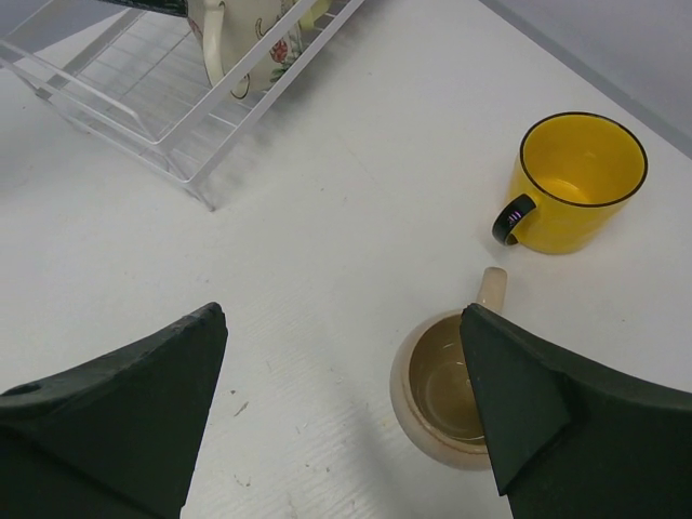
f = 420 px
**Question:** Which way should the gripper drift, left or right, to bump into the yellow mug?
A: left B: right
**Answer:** B: right

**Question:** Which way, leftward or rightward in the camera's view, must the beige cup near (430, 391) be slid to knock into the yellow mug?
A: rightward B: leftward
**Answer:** A: rightward

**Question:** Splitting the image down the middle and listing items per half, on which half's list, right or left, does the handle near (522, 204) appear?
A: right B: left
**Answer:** A: right

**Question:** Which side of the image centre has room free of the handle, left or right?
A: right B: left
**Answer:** B: left

